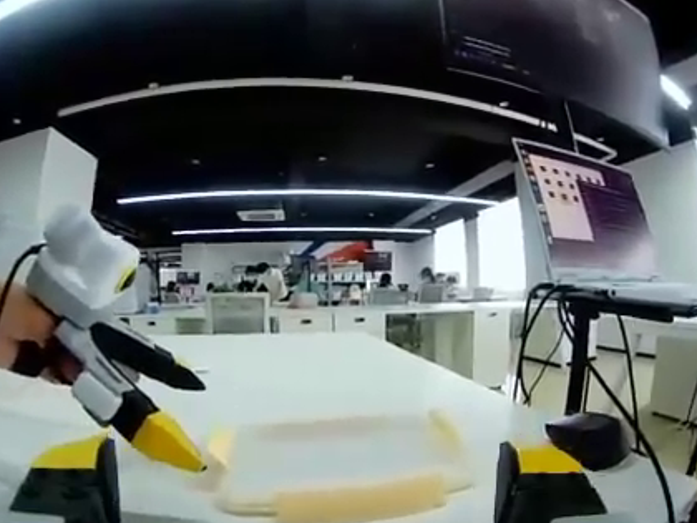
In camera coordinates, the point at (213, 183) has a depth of 4.552 meters.
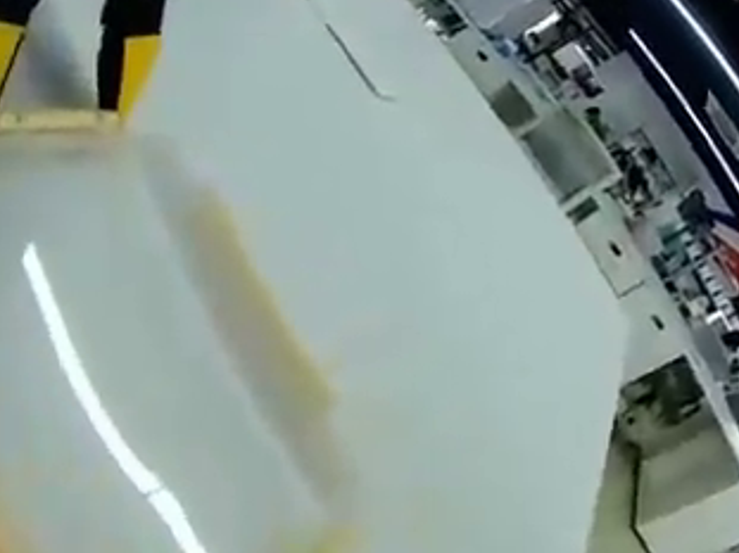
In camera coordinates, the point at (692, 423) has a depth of 2.635 meters.
